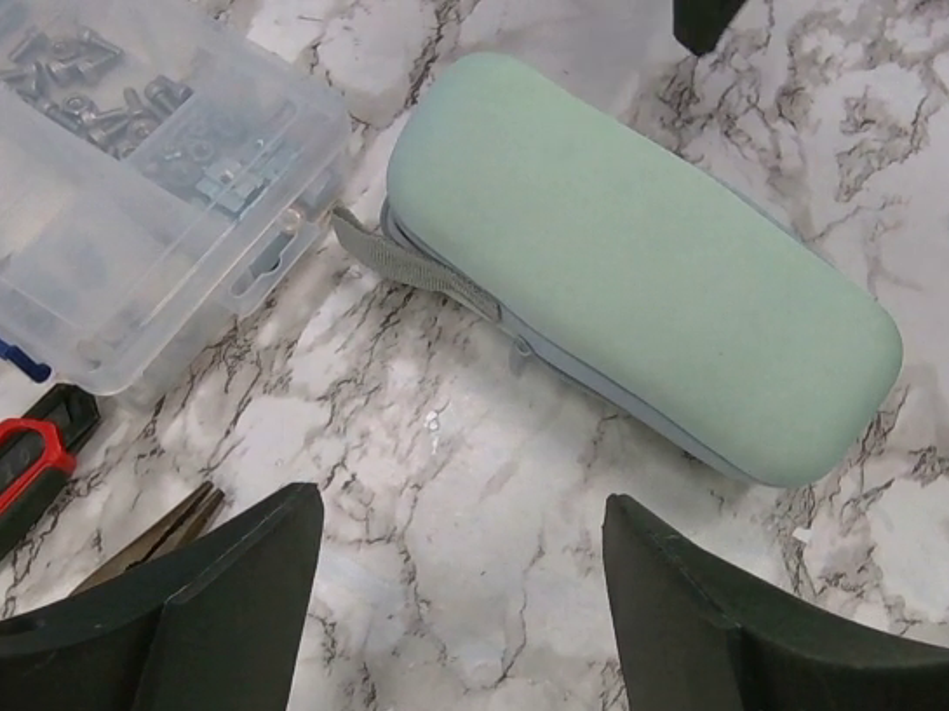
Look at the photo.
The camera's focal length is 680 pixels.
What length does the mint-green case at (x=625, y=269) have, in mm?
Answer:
Around 174 mm, longest side.
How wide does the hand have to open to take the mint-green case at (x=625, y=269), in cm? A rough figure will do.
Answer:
8 cm wide.
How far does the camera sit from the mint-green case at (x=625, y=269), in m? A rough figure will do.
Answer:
The camera is 0.21 m from the mint-green case at (x=625, y=269).
